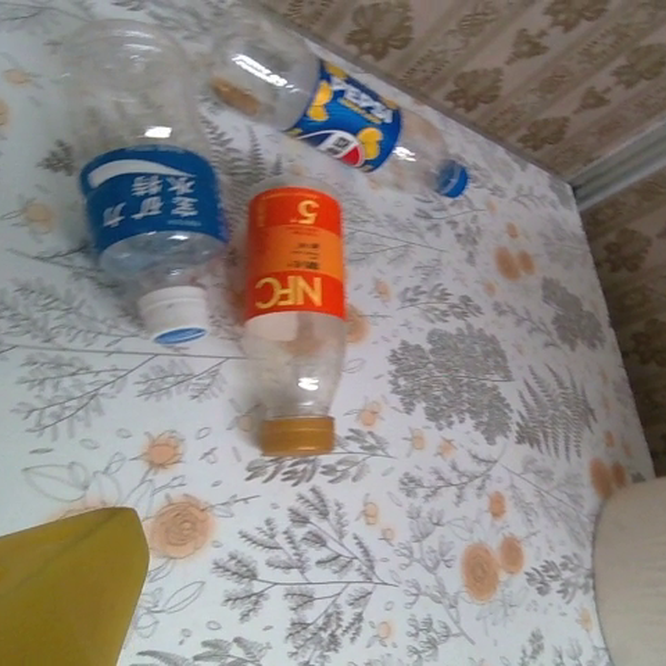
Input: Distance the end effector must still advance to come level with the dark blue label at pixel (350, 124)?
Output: 34.0 centimeters
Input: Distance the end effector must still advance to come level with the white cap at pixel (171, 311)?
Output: 16.2 centimeters
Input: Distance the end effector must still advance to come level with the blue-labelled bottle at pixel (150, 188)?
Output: 18.2 centimeters
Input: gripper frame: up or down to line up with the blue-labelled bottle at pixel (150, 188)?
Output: Up
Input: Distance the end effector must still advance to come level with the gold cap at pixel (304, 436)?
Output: 16.0 centimeters
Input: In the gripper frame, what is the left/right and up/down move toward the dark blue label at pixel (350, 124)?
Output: 4.1 centimeters to the left, 3.9 centimeters up
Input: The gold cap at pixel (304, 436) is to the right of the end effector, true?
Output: No
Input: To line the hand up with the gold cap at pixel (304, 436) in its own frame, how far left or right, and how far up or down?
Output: 5.4 centimeters to the left, 9.9 centimeters down
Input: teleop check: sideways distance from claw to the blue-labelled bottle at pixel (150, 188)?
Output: 11.9 centimeters to the left
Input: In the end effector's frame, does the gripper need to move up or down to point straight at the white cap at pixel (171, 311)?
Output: Down
